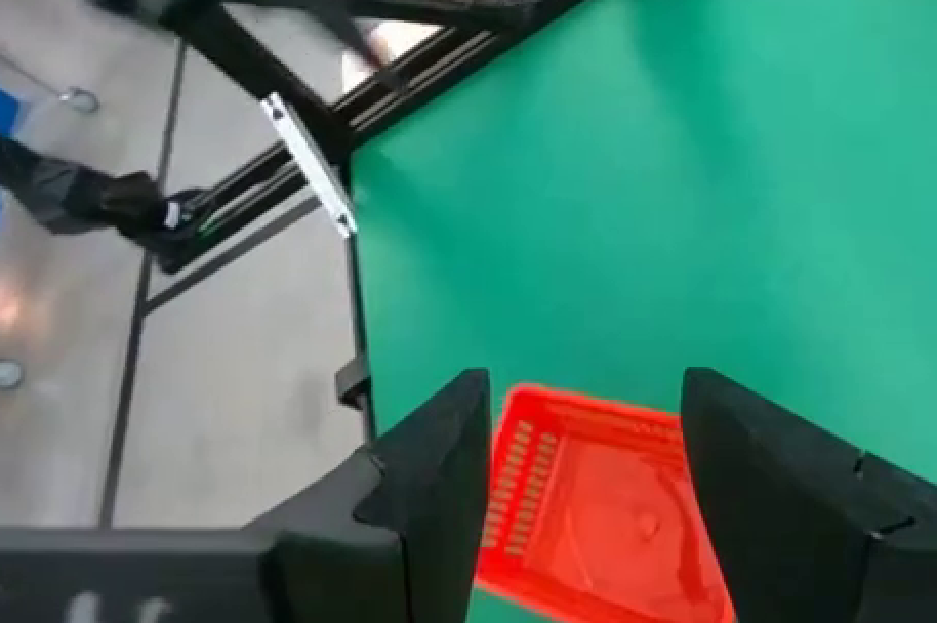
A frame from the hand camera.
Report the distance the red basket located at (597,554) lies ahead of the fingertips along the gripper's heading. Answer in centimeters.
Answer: 21.7
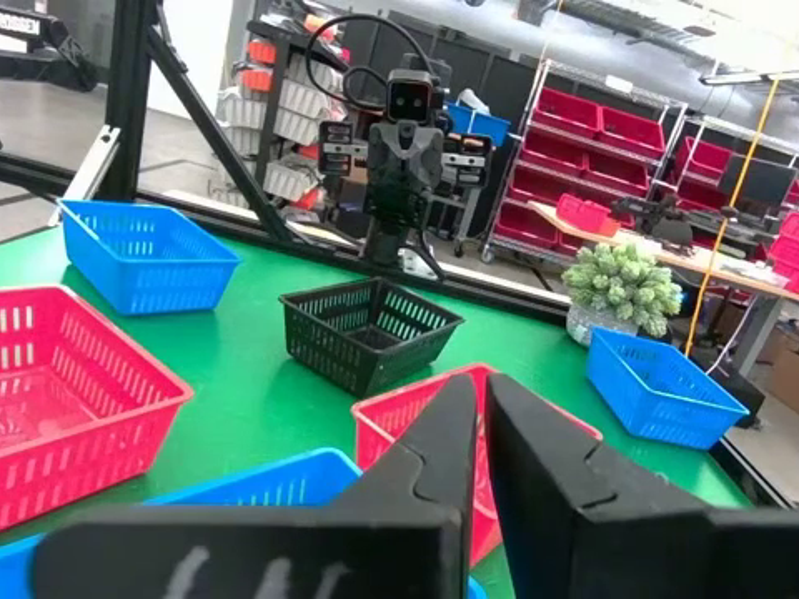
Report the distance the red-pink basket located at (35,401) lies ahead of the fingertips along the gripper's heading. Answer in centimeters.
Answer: 18.8
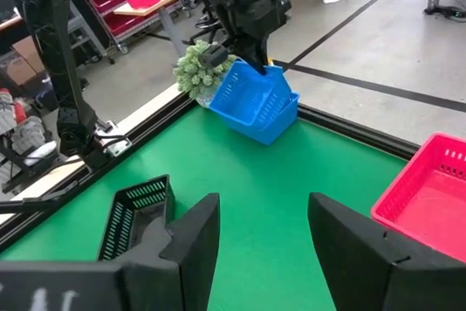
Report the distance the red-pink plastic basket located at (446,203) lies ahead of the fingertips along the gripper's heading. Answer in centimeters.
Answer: 21.6
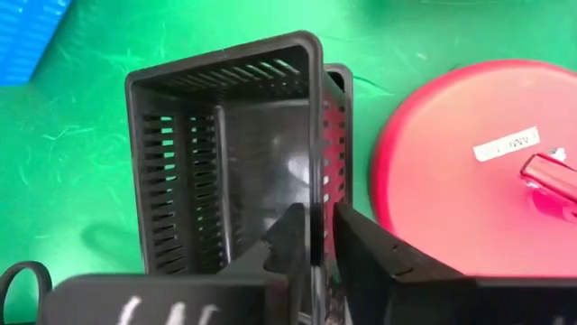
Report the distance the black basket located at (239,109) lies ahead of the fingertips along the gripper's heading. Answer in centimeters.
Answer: 10.6
